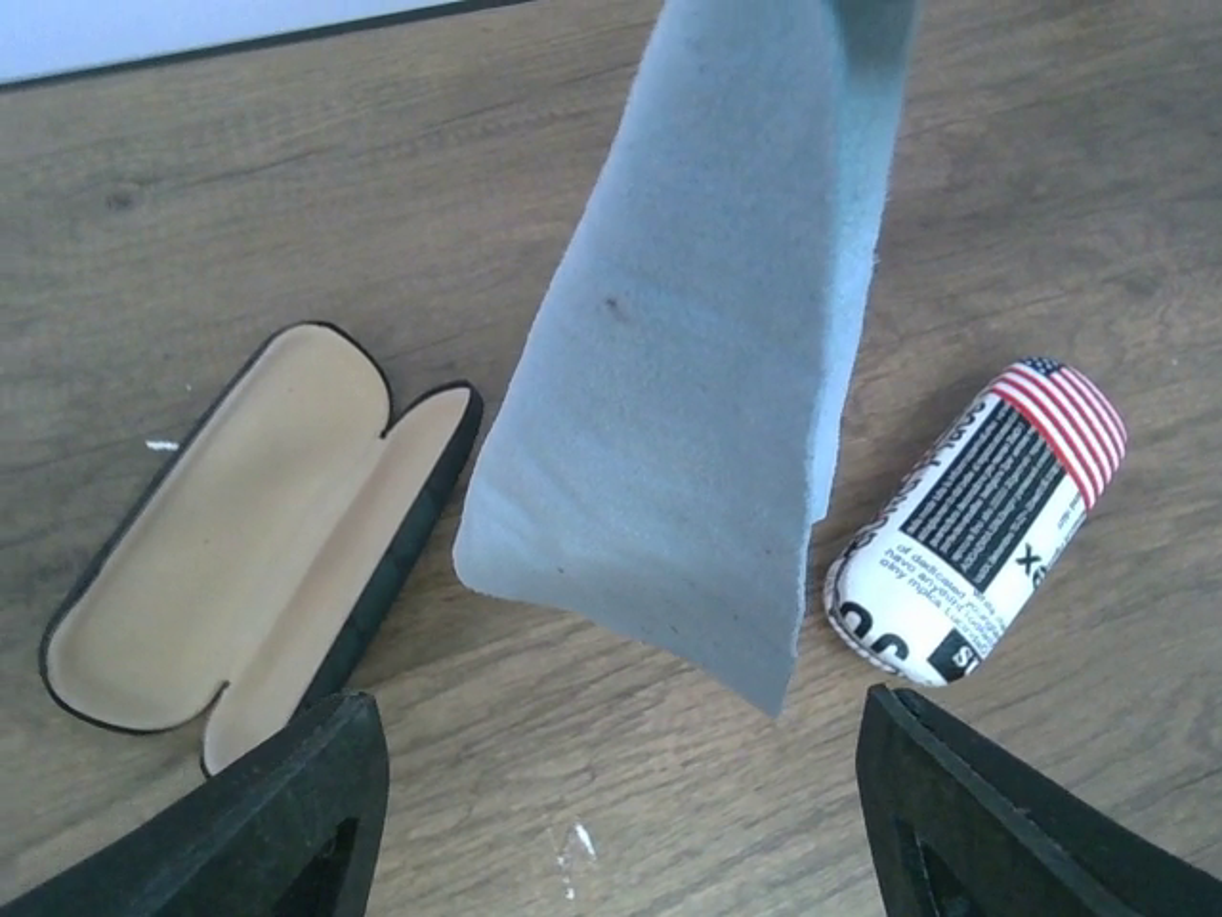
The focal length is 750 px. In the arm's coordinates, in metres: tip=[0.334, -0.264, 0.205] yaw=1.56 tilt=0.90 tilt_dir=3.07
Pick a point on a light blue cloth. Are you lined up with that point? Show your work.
Light blue cloth: pixel (655, 467)
Spot straight below the gripper: (580, 801)
Offset right in the picture ≈ 0.002 m
Offset up in the picture ≈ 0.027 m
Picture right, in the arm's axes = (cos(yaw), sin(yaw)) = (cos(1.56), sin(1.56)) = (0.011, 1.000)
Picture up, in the arm's axes = (-sin(yaw), cos(yaw)) = (-1.000, 0.011)
Move = offset right × picture right + offset up × picture up = 0.002 × (0.011, 1.000) + 0.027 × (-1.000, 0.011) = (-0.027, 0.002) m
New position = tip + move = (0.334, -0.264) + (-0.027, 0.002) = (0.307, -0.262) m
Length of the move = √((-0.027)² + 0.002²) = 0.027 m
Lined up (within 0.02 m)? 0.027 ≥ 0.02, so no
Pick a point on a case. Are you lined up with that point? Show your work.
Case: pixel (235, 600)
Spot straight below the gripper: (580, 801)
Offset right in the picture ≈ -0.132 m
Offset up in the picture ≈ 0.068 m
Picture right, in the arm's axes = (cos(yaw), sin(yaw)) = (cos(1.56), sin(1.56)) = (0.011, 1.000)
Picture up, in the arm's axes = (-sin(yaw), cos(yaw)) = (-1.000, 0.011)
Move = offset right × picture right + offset up × picture up = -0.132 × (0.011, 1.000) + 0.068 × (-1.000, 0.011) = (-0.069, -0.131) m
New position = tip + move = (0.334, -0.264) + (-0.069, -0.131) = (0.265, -0.395) m
Length of the move = √((-0.069)² + (-0.131)²) = 0.148 m
Lined up (within 0.02 m)? 0.148 ≥ 0.02, so no
